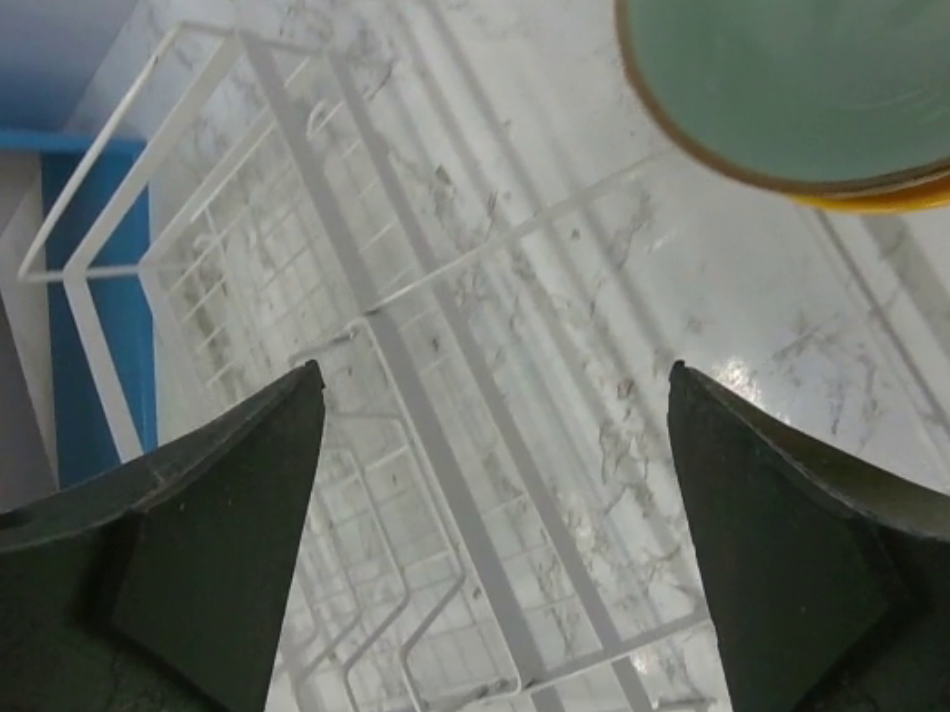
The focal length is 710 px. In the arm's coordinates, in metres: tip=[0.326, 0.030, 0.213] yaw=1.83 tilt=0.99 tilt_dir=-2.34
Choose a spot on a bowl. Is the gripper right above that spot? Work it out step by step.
Bowl: at (852, 22)
Where the gripper would land: (784, 303)
Gap right in the image ~ 0.040 m
Gap up in the image ~ 0.096 m
Image right, in the arm's axes = (cos(yaw), sin(yaw)) = (cos(1.83), sin(1.83)) = (-0.256, 0.967)
Image up, in the arm's axes = (-sin(yaw), cos(yaw)) = (-0.967, -0.256)
Move = gap right * image right + gap up * image up = 0.040 * (-0.256, 0.967) + 0.096 * (-0.967, -0.256) = (-0.103, 0.014) m
Target = tip + move = (0.326, 0.030) + (-0.103, 0.014) = (0.223, 0.044) m
Length of the move = sqrt((-0.103)**2 + 0.014**2) = 0.104 m
Lined up (within 0.02 m)? 0.104 >= 0.02, so no
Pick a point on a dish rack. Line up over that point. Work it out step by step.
Dish rack: at (480, 571)
Where the gripper would land: (784, 303)
Gap right in the image ~ -0.089 m
Gap up in the image ~ -0.106 m
Image right, in the arm's axes = (cos(yaw), sin(yaw)) = (cos(1.83), sin(1.83)) = (-0.256, 0.967)
Image up, in the arm's axes = (-sin(yaw), cos(yaw)) = (-0.967, -0.256)
Move = gap right * image right + gap up * image up = -0.089 * (-0.256, 0.967) + (-0.106) * (-0.967, -0.256) = (0.125, -0.059) m
Target = tip + move = (0.326, 0.030) + (0.125, -0.059) = (0.451, -0.029) m
Length of the move = sqrt(0.125**2 + (-0.059)**2) = 0.138 m
Lined up before moving (within 0.02 m)? 0.138 >= 0.02, so no
